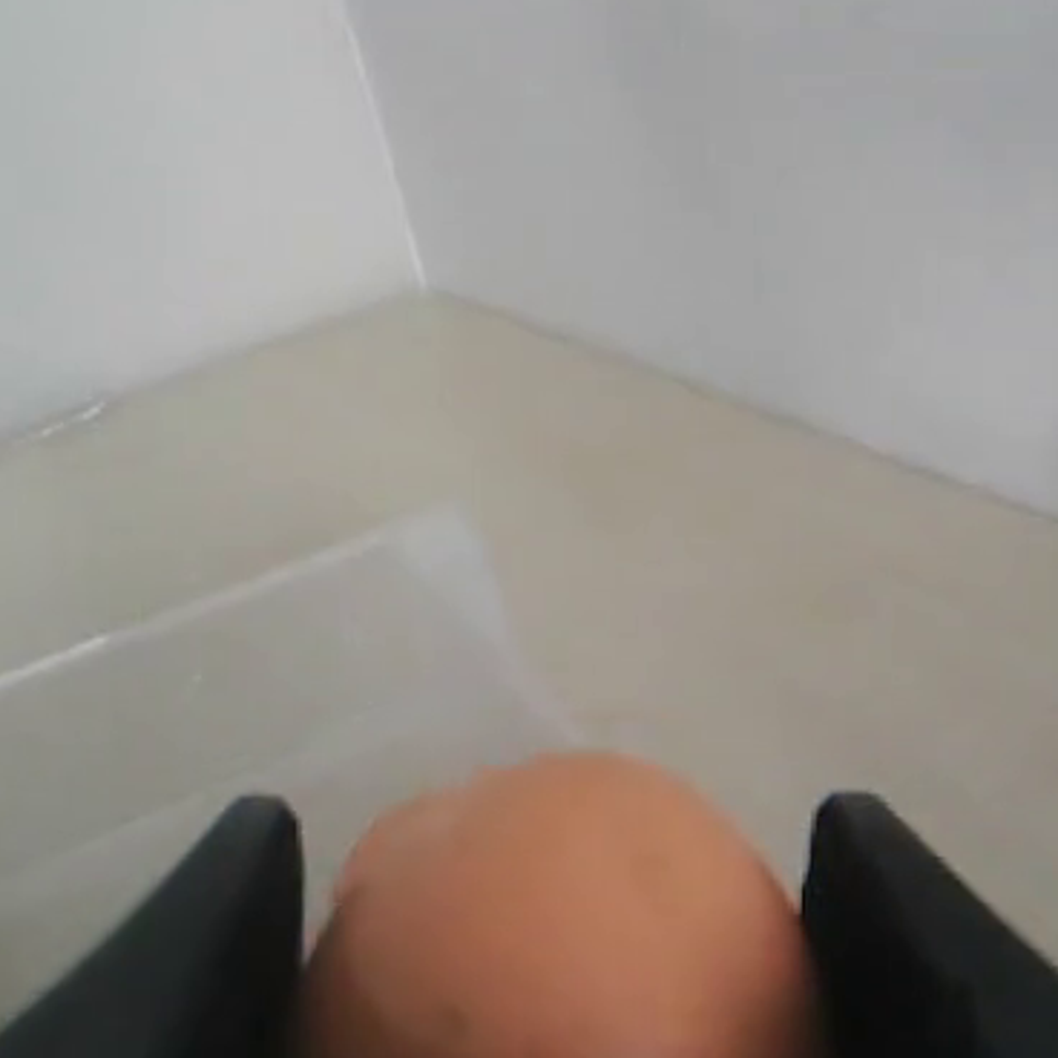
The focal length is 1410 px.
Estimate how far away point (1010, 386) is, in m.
0.483
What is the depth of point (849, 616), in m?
0.465
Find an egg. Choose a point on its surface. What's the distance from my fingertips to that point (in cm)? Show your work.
Where the fingertips would meet: at (557, 897), depth ≈ 12.0 cm
Egg: at (559, 1047), depth ≈ 8.6 cm
Ahead = object depth - fingertip depth = 8.6 - 12.0 = -3.4 cm
Right of the fingertips ≈ 0.0 cm
Down from the fingertips ≈ 0.0 cm
Distance = √(ahead² + right² + down²) = √((-3.4)² + 0.0² + 0.0²) = 3.4 cm
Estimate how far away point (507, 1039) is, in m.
0.087
